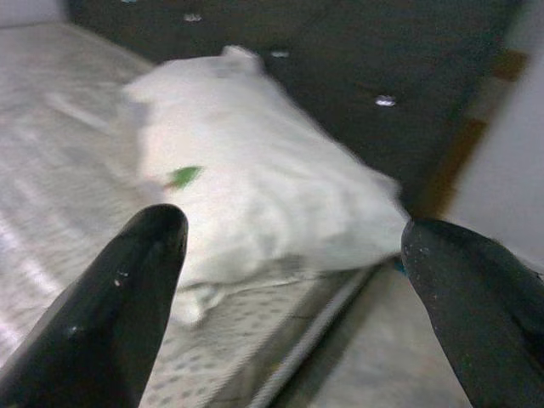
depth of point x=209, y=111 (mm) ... 547
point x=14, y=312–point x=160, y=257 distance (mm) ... 466
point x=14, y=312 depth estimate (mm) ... 420
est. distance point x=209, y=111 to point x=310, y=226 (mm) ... 249
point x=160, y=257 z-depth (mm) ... 77
